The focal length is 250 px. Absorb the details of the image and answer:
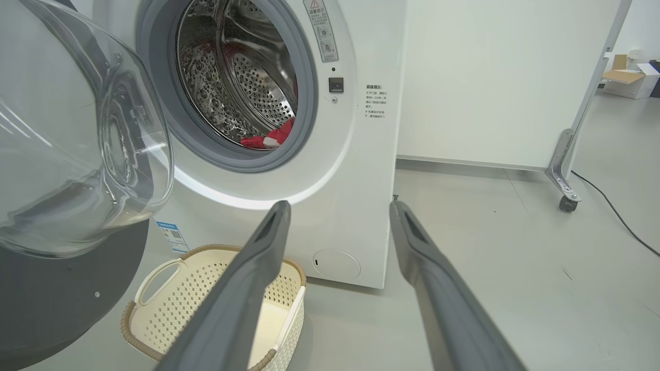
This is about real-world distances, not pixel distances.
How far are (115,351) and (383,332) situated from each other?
0.553m

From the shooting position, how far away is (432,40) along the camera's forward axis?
760mm

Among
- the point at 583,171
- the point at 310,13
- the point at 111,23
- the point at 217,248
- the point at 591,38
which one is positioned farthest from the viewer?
the point at 583,171

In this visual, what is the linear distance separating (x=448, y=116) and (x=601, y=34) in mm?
430

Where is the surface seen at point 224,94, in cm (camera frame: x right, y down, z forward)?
(-30.9, -32.3, 74.3)

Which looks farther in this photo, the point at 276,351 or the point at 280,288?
the point at 280,288

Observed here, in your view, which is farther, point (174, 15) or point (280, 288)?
point (280, 288)

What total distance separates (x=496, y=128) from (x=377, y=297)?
71.8cm

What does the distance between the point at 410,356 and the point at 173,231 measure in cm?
60.4

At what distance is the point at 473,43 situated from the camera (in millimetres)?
736

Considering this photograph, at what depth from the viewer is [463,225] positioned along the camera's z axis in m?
0.785

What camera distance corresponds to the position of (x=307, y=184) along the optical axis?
1.543 feet

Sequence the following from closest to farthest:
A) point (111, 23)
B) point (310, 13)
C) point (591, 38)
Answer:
1. point (310, 13)
2. point (111, 23)
3. point (591, 38)

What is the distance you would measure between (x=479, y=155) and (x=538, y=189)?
0.258 metres

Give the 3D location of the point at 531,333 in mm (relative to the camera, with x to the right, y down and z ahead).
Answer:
(418, 267, 507)

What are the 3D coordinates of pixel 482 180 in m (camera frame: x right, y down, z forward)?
(0.605, -0.096, 0.999)

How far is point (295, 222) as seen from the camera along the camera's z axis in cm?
51.0

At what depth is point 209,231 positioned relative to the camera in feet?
1.932

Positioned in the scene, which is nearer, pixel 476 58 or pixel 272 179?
pixel 272 179

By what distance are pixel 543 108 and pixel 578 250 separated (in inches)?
17.55

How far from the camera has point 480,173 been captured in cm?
104.0

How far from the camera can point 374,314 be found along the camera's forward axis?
0.558m

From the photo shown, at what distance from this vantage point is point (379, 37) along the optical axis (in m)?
0.304
